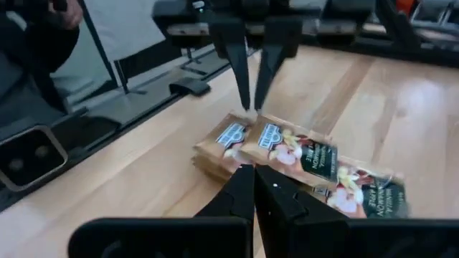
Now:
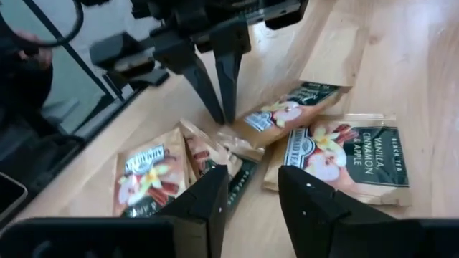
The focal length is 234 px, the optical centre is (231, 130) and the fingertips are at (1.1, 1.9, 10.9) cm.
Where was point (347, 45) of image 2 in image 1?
[377, 110]
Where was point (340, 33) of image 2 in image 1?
[371, 97]
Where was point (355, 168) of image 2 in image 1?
[369, 208]
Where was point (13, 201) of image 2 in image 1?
[50, 169]
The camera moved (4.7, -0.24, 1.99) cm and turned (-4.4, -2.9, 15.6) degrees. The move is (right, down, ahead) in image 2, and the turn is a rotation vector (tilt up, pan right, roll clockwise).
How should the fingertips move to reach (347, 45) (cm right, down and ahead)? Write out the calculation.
In image 1: (377, 110)
Lens distortion: small
With the camera's turn undone = (377, 110) rotated by (4.4, 2.9, -15.6) degrees = (383, 49)
Shift in x = 383 - 347 = 36 px
Pixels from centre = 383 - 231 = 152 px
Depth = (focal length * move right - pixels from centre * move ahead) / shift = (234 * 4.7 - 152 * 1.99) / 36 = (1099.8 - 302.48) / 36 = 797.32 / 36 = 22.1 cm
Right of the camera ~ 11.1 cm
Down from the camera ~ -8.2 cm
Offset = (right, down, depth) - fingertips = (11.1, -8.2, 22.1) - (1.1, 1.9, 10.9) = (10.0, -10.1, 11.2) cm
Between the fingers? no
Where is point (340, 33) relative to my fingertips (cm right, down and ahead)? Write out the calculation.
In image 1: (371, 97)
Lens distortion: small
With the camera's turn undone = (371, 97) rotated by (4.4, 2.9, -15.6) degrees = (373, 37)
Shift in x = 373 - 340 = 33 px
Pixels from centre = 373 - 231 = 142 px
Depth = (focal length * move right - pixels from centre * move ahead) / shift = (234 * 4.7 - 142 * 1.99) / 33 = (1099.8 - 282.58) / 33 = 817.22 / 33 = 24.8 cm
Right of the camera = (x - centre x) * depth / focal length = (340 - 231) * 24.8 / 234 = 11.6 cm
Down from the camera = (y - centre y) * depth / focal length = (33 - 130) * 24.8 / 234 = -10.3 cm
Offset = (right, down, depth) - fingertips = (11.6, -10.3, 24.8) - (1.1, 1.9, 10.9) = (10.5, -12.2, 13.9) cm
Between the fingers? no
